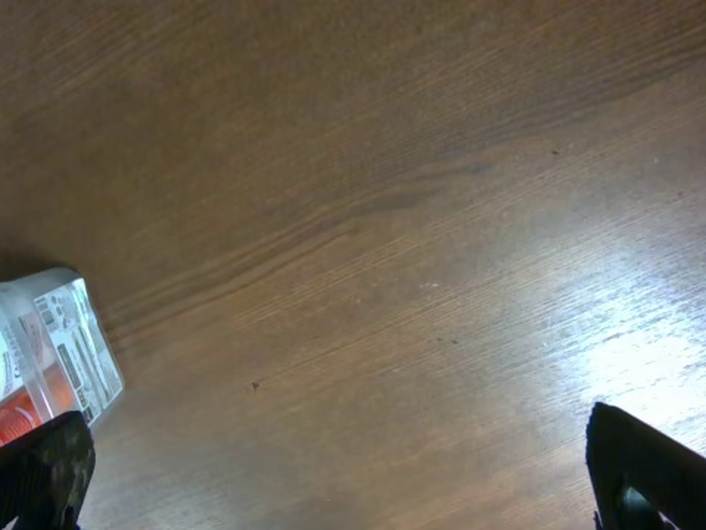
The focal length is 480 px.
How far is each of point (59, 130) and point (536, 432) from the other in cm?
41.4

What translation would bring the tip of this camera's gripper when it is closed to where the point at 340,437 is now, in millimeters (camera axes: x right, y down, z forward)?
(-4, 101, 279)

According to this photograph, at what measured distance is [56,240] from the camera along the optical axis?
1.106 ft

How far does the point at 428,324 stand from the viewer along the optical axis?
35.3 centimetres

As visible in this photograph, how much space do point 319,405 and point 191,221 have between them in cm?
16.9

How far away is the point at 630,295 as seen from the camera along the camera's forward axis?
0.349m

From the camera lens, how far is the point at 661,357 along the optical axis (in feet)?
1.181

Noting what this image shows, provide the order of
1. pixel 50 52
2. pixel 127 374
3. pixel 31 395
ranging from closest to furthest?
pixel 31 395
pixel 50 52
pixel 127 374

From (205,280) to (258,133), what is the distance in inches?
4.44

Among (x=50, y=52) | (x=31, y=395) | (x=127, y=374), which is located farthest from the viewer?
(x=127, y=374)

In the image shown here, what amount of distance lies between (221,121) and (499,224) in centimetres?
20.4

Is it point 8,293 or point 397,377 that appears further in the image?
point 397,377

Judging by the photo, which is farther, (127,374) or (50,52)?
(127,374)

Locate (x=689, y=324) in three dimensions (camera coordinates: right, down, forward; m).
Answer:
(0.239, 0.042, 0.355)

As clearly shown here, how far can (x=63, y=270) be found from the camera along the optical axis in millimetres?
336

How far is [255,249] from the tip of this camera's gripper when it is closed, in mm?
258

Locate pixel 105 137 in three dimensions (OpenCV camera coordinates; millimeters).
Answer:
(-174, -89, 322)

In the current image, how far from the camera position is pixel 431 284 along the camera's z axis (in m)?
0.347

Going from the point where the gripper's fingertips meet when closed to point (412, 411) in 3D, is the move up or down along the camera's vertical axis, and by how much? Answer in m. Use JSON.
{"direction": "down", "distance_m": 0.077}

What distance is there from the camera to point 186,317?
35.1cm

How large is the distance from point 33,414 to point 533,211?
13.47 inches

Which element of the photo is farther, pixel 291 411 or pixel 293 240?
pixel 291 411

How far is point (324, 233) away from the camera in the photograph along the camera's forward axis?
33.8 centimetres

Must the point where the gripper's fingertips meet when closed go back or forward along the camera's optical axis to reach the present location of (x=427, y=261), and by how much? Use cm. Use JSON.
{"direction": "forward", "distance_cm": 24.8}

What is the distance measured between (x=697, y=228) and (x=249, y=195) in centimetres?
30.9

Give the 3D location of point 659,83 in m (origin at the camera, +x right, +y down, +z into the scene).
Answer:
(0.197, -0.117, 0.318)

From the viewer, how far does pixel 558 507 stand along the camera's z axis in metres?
0.388
